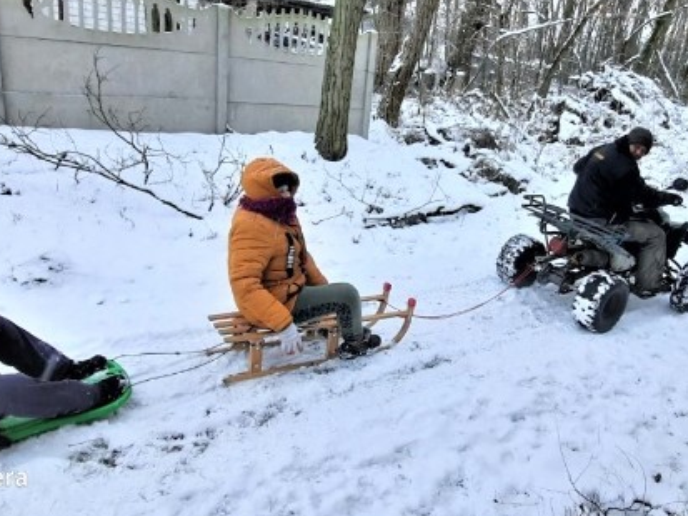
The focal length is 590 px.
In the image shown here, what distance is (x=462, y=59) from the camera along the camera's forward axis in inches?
537

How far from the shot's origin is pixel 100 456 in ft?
9.84

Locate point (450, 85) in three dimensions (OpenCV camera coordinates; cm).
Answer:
(259, -411, 1368)

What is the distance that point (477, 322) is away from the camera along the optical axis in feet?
15.3

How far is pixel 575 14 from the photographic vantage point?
45.0ft

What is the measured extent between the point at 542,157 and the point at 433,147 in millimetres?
2427

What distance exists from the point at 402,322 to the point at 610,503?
7.13ft

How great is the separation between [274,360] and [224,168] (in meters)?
4.24

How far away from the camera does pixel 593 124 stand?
11.9 m

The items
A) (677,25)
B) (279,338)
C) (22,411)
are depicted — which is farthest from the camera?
(677,25)

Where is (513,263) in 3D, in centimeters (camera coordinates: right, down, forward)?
(158, 5, 523)

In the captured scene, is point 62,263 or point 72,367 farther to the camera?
point 62,263

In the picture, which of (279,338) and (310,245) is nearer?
(279,338)

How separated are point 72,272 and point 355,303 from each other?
8.23 feet

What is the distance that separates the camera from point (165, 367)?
3.83 meters

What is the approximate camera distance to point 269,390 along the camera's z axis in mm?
3578

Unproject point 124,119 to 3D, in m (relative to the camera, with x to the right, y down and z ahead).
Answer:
(-2.79, -1.81, 8.02)

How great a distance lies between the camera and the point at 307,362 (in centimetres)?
382

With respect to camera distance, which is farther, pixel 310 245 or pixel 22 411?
pixel 310 245

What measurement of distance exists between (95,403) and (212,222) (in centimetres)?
331

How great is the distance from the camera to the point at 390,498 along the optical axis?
2753 mm

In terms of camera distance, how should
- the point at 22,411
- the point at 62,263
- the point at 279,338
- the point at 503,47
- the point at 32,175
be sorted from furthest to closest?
the point at 503,47 > the point at 32,175 > the point at 62,263 > the point at 279,338 > the point at 22,411

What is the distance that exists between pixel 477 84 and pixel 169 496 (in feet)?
43.6
